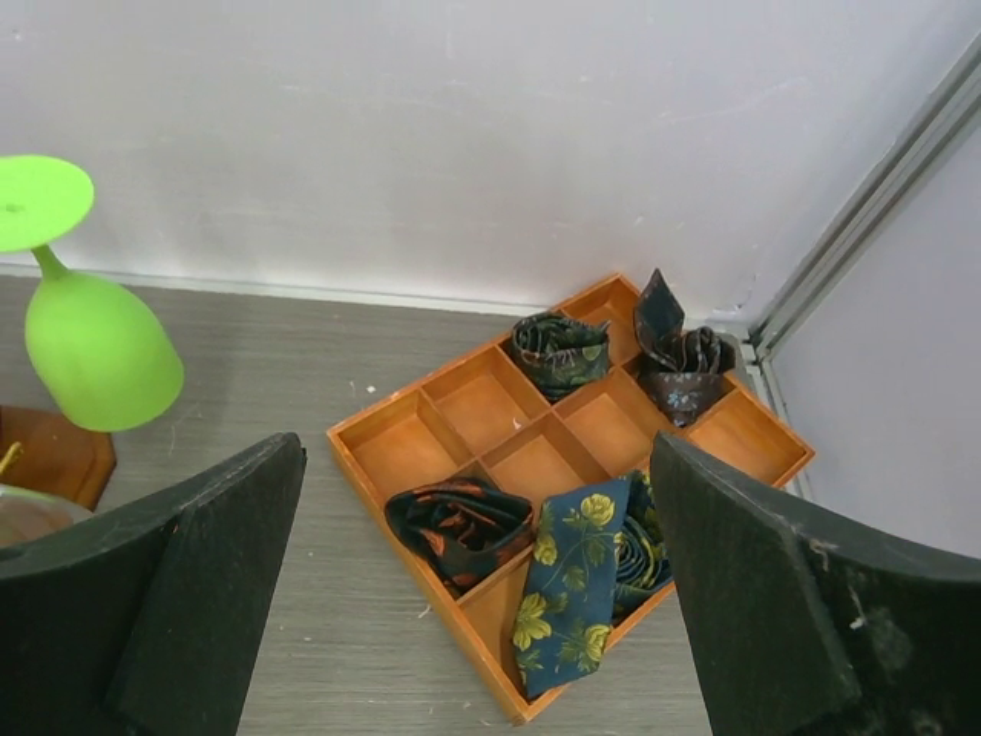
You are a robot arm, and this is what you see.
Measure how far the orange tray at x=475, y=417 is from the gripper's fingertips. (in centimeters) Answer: Around 41.5 centimeters
